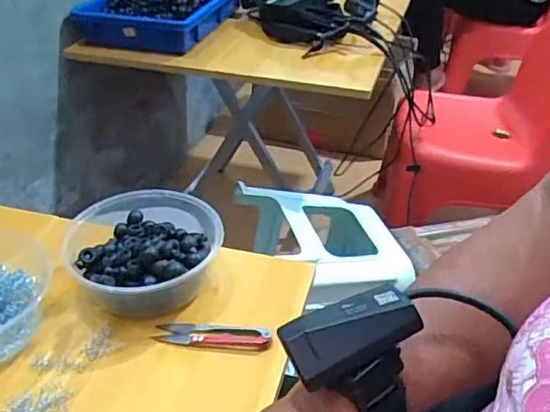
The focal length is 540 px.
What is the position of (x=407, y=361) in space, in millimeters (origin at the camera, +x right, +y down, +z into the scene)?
(74, 87, 300)

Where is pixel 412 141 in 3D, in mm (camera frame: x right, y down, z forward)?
(281, -132, 1116)

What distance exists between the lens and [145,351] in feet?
1.482

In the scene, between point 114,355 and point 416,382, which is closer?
point 416,382

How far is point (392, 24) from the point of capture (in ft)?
3.958

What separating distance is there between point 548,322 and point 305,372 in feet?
0.373

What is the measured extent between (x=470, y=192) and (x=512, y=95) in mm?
291

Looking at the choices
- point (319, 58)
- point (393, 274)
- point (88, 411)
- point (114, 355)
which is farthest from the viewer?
point (319, 58)

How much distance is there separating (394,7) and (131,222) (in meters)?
0.921

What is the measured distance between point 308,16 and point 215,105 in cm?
76.6

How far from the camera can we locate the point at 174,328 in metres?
0.466

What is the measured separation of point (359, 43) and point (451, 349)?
84.5 cm

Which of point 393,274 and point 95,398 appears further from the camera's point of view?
point 393,274

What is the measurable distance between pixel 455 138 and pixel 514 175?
14.7cm

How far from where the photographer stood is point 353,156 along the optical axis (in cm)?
163.1

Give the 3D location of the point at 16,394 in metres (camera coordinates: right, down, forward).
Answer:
(-0.204, 0.149, 0.420)

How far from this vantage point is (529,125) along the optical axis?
47.49 inches

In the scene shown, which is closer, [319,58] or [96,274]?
[96,274]

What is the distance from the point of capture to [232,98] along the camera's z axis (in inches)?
48.14

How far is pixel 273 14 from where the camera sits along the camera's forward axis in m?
1.101

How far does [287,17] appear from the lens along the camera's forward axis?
1068 mm

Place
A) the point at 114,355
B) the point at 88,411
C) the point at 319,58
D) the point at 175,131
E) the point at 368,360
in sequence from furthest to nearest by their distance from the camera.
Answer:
the point at 175,131 → the point at 319,58 → the point at 114,355 → the point at 88,411 → the point at 368,360

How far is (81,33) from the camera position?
1003 mm
